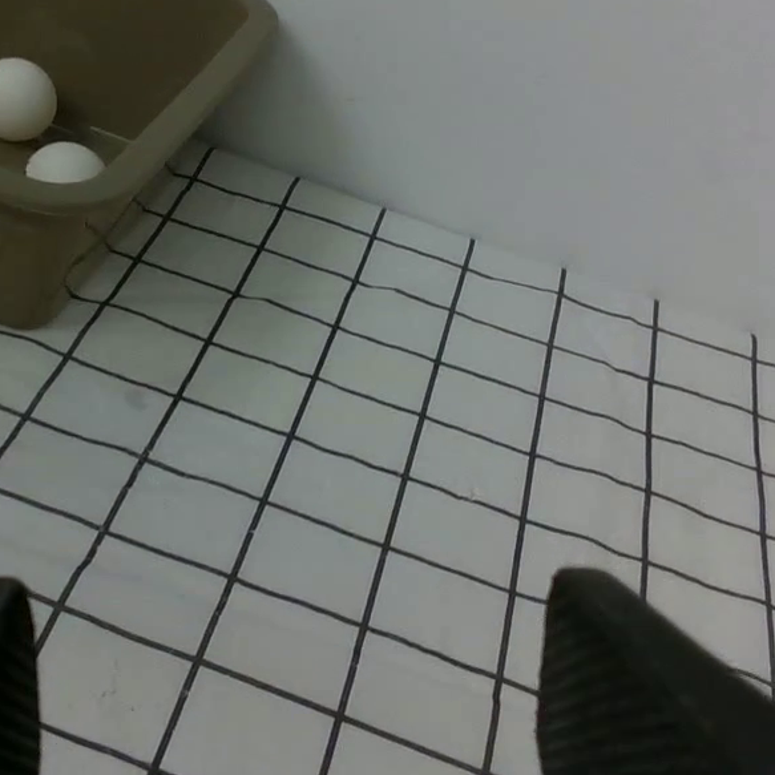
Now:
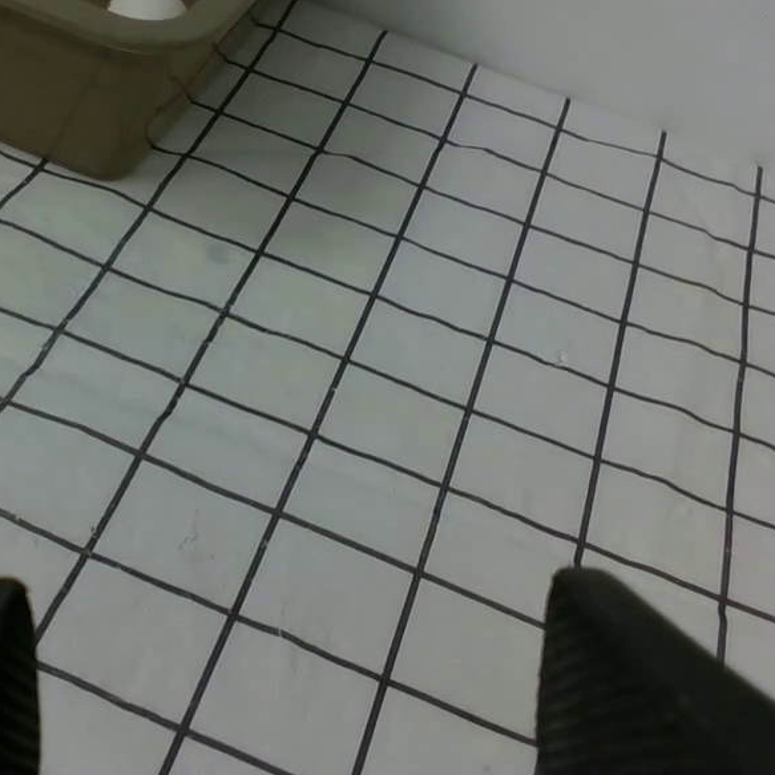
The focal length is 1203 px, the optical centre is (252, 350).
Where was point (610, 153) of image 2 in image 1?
[514, 290]
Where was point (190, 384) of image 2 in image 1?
[110, 532]
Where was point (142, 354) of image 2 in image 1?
[61, 503]
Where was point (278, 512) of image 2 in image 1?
[198, 659]
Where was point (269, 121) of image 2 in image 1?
[186, 267]
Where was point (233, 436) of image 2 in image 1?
[152, 583]
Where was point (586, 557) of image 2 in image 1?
[505, 691]
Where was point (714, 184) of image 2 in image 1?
[613, 318]
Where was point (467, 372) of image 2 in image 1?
[383, 510]
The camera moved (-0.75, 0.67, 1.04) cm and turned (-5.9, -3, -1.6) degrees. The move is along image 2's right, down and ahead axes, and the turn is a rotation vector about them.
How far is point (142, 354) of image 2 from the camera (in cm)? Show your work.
In image 1: (61, 503)
Lens distortion: small
Corrected for the turn = (61, 503) rotated by (5.9, 3, 1.6) degrees = (124, 373)
Parallax in y = 373 - 354 = 19 px
Pixels from centre = 373 - 350 = 23 px
Depth = (focal length * move down - pixels from centre * move ahead) / parallax = (1203 * 0.67 - 23 * 1.04) / 19 = (806.01 - 23.92) / 19 = 782.09 / 19 = 41.2 cm
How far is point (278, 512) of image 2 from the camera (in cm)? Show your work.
In image 1: (198, 659)
Lens distortion: small
Corrected for the turn = (198, 659) rotated by (5.9, 3, 1.6) degrees = (255, 529)
Parallax in x = 255 - 278 = -23 px
Pixels from centre = 255 - 252 = 3 px
Depth = (focal length * move right - pixels from centre * move ahead) / parallax = (1203 * (-0.75) - 3 * 1.04) / (-23) = (-902.25 - 3.12) / (-23) = -905.37 / (-23) = 39.4 cm
